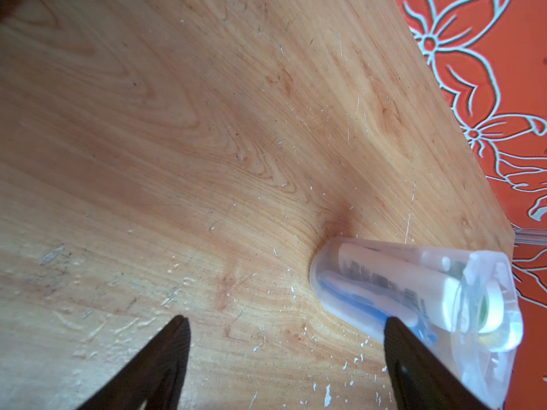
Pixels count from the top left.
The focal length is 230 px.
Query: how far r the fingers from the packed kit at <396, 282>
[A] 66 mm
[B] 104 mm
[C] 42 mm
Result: [B]
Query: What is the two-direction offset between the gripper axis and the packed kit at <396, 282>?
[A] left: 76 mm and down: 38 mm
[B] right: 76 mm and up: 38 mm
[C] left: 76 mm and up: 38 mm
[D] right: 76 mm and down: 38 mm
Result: [D]
